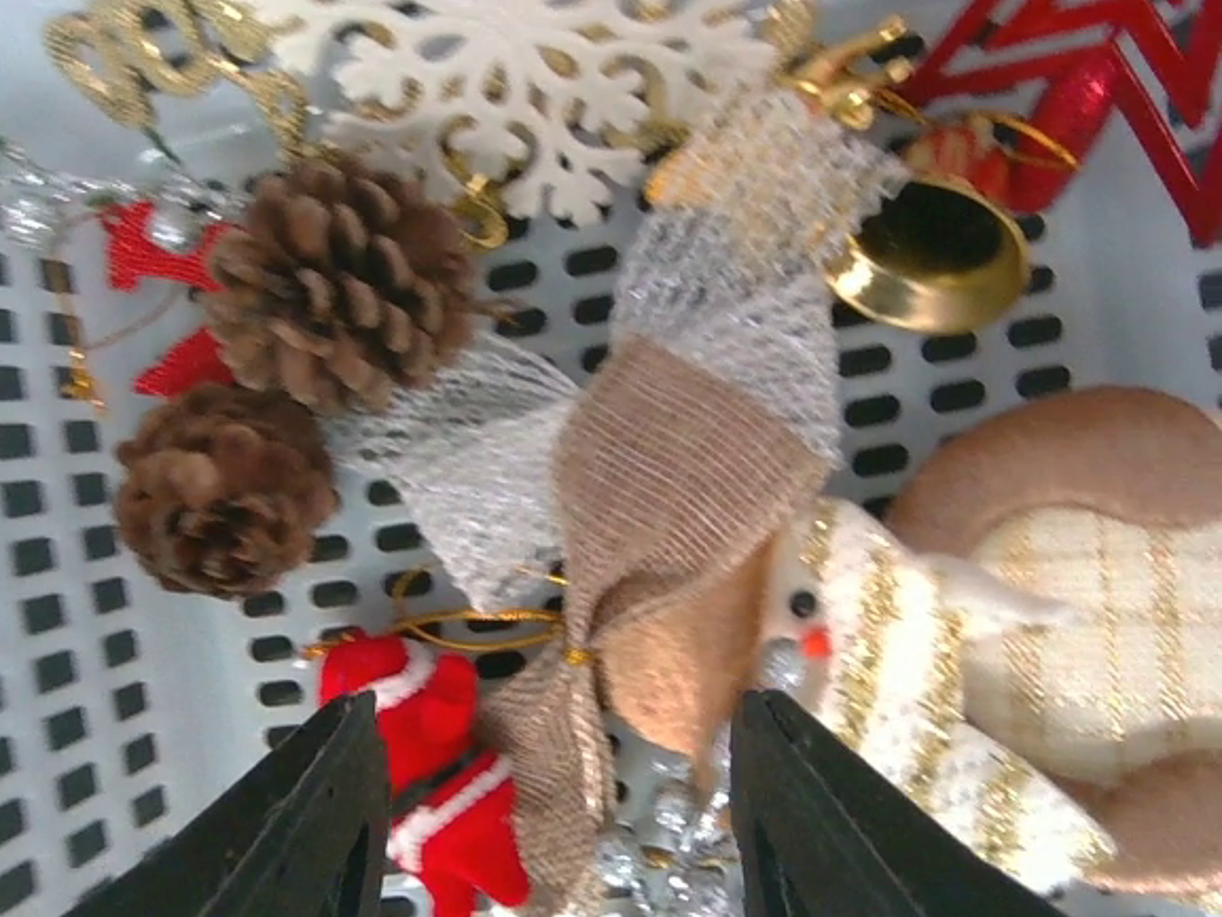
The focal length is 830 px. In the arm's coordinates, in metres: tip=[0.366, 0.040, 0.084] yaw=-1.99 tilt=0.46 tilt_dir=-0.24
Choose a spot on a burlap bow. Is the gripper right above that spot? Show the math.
Burlap bow: pixel (651, 511)
Spot straight below the gripper: (581, 643)
Error right in the picture: about 0.012 m
Error up in the picture: about 0.023 m
Picture right, in the arm's axes = (cos(yaw), sin(yaw)) = (cos(-1.99), sin(-1.99)) = (-0.407, -0.913)
Picture up, in the arm's axes = (-sin(yaw), cos(yaw)) = (0.913, -0.407)
Move = error right * picture right + error up * picture up = 0.012 * (-0.407, -0.913) + 0.023 * (0.913, -0.407) = (0.016, -0.020) m
Target = tip + move = (0.366, 0.040) + (0.016, -0.020) = (0.382, 0.020) m
Length of the move = sqrt(0.016^2 + (-0.020)^2) = 0.026 m
Lined up (within 0.02 m)? 0.026 >= 0.02, so no
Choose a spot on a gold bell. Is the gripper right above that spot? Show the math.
Gold bell: pixel (937, 255)
Spot straight below the gripper: (581, 643)
Error right in the picture: about 0.062 m
Error up in the picture: about 0.066 m
Picture right, in the arm's axes = (cos(yaw), sin(yaw)) = (cos(-1.99), sin(-1.99)) = (-0.407, -0.913)
Picture up, in the arm's axes = (-sin(yaw), cos(yaw)) = (0.913, -0.407)
Move = error right * picture right + error up * picture up = 0.062 * (-0.407, -0.913) + 0.066 * (0.913, -0.407) = (0.035, -0.083) m
Target = tip + move = (0.366, 0.040) + (0.035, -0.083) = (0.401, -0.043) m
Length of the move = sqrt(0.035^2 + (-0.083)^2) = 0.090 m
Lined up (within 0.02 m)? 0.090 >= 0.02, so no
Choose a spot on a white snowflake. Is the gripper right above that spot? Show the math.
White snowflake: pixel (505, 34)
Spot straight below the gripper: (581, 643)
Error right in the picture: about -0.011 m
Error up in the picture: about 0.099 m
Picture right, in the arm's axes = (cos(yaw), sin(yaw)) = (cos(-1.99), sin(-1.99)) = (-0.407, -0.913)
Picture up, in the arm's axes = (-sin(yaw), cos(yaw)) = (0.913, -0.407)
Move = error right * picture right + error up * picture up = -0.011 * (-0.407, -0.913) + 0.099 * (0.913, -0.407) = (0.095, -0.030) m
Target = tip + move = (0.366, 0.040) + (0.095, -0.030) = (0.461, 0.010) m
Length of the move = sqrt(0.095^2 + (-0.030)^2) = 0.100 m
Lined up (within 0.02 m)? 0.100 >= 0.02, so no
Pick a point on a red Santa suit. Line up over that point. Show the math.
Red Santa suit: pixel (439, 782)
Spot straight below the gripper: (581, 643)
Error right in the picture: about -0.025 m
Error up in the picture: about -0.027 m
Picture right, in the arm's axes = (cos(yaw), sin(yaw)) = (cos(-1.99), sin(-1.99)) = (-0.407, -0.913)
Picture up, in the arm's axes = (-sin(yaw), cos(yaw)) = (0.913, -0.407)
Move = error right * picture right + error up * picture up = -0.025 * (-0.407, -0.913) + (-0.027) * (0.913, -0.407) = (-0.014, 0.034) m
Target = tip + move = (0.366, 0.040) + (-0.014, 0.034) = (0.352, 0.074) m
Length of the move = sqrt((-0.014)^2 + 0.034^2) = 0.037 m
Already lined up (within 0.02 m)? 0.037 >= 0.02, so no
